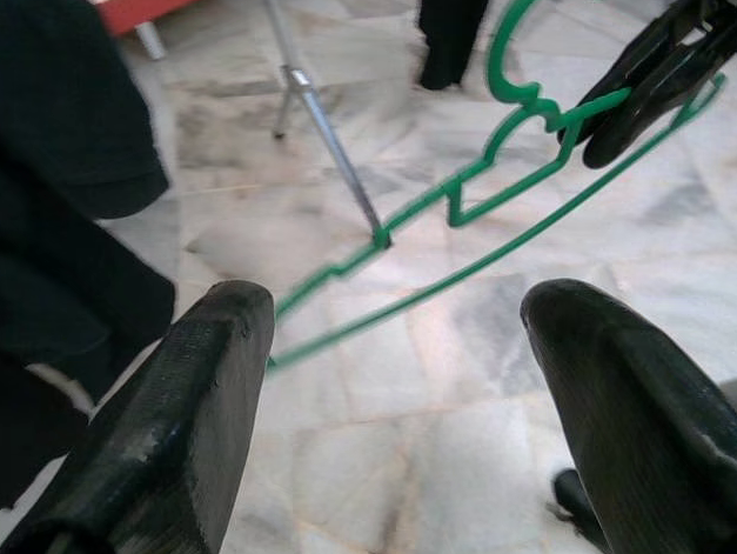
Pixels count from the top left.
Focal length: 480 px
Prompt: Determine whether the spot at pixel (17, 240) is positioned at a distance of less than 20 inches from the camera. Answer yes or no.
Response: yes

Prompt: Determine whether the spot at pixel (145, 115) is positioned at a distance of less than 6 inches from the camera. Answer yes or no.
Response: no

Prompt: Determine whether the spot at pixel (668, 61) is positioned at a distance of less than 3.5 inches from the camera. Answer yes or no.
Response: no

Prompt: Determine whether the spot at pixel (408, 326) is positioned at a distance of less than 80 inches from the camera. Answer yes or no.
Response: yes

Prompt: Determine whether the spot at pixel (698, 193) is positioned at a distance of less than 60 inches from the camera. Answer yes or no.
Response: yes

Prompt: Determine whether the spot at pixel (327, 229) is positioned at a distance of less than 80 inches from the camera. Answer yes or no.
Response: yes

